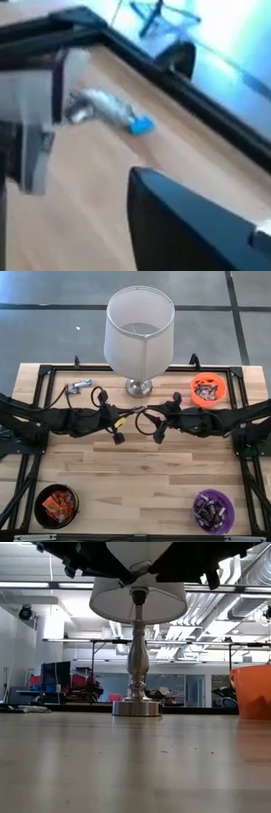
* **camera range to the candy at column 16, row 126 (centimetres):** 11.8
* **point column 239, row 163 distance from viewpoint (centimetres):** 53.1
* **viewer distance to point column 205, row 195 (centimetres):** 48.7
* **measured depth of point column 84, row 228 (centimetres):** 43.4
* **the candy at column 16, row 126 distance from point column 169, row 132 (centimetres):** 44.1
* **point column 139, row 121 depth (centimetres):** 54.9
